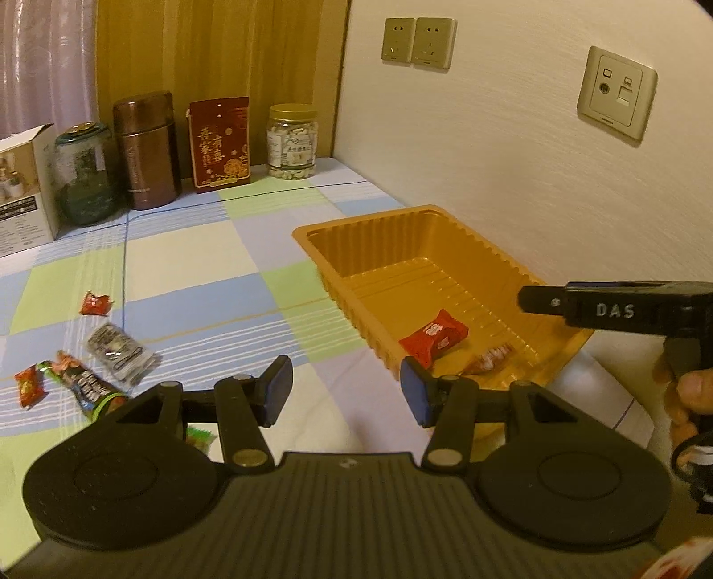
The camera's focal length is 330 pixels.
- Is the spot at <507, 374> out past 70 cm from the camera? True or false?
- false
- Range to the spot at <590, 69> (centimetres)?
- 22.8 cm
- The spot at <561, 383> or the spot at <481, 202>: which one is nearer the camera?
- the spot at <561, 383>
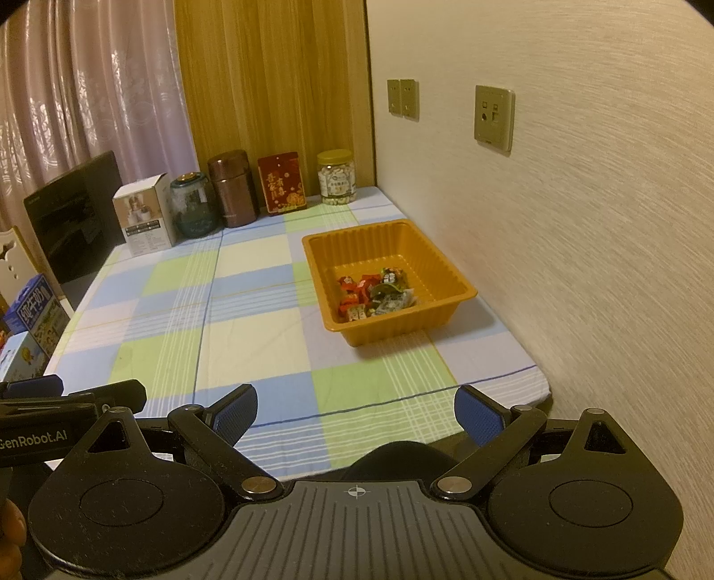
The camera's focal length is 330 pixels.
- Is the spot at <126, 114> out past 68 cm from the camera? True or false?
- true
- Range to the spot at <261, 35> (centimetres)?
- 61.8 cm
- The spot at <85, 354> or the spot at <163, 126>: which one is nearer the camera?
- the spot at <85, 354>
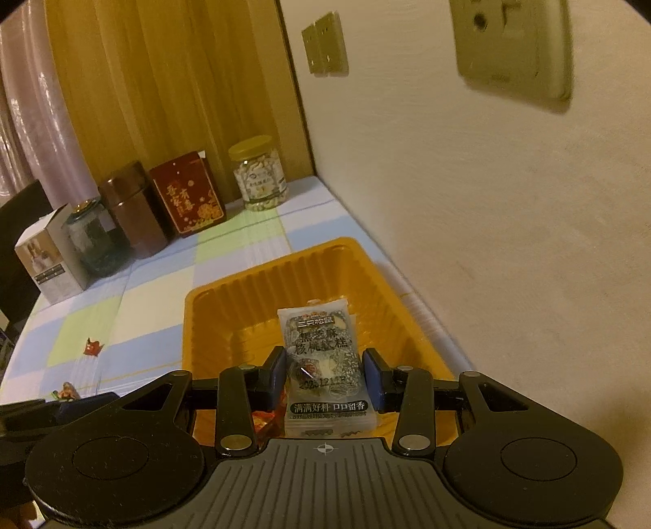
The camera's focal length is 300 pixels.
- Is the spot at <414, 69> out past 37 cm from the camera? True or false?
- false
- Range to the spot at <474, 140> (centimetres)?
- 17.2 cm
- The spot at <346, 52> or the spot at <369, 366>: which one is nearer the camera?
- the spot at <369, 366>
